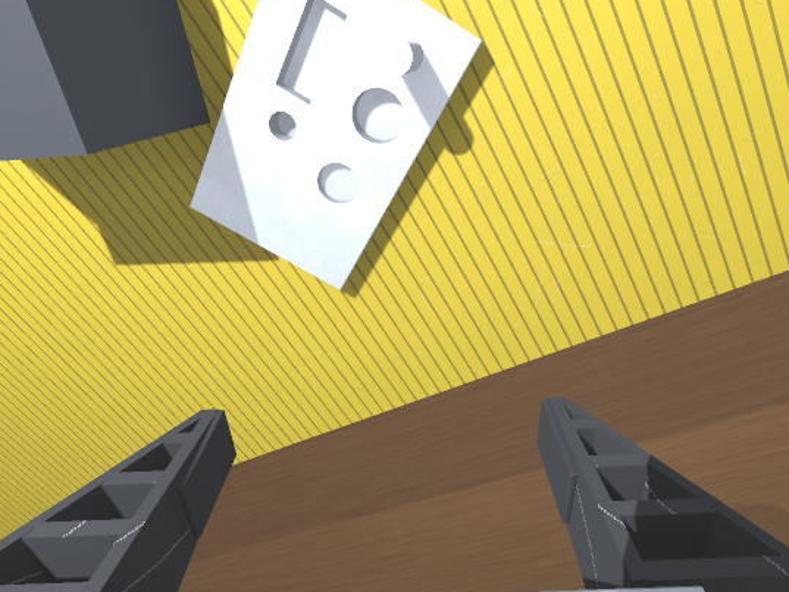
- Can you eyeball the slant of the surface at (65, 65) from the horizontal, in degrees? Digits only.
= 90
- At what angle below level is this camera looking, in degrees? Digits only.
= 58
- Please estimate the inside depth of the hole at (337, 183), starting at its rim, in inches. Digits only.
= 0.2
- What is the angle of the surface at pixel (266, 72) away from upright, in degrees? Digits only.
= 90
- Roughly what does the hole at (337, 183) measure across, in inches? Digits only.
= 1.0
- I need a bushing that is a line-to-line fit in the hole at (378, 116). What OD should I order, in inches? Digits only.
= 1.1
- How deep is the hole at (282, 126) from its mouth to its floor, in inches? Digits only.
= 0.5
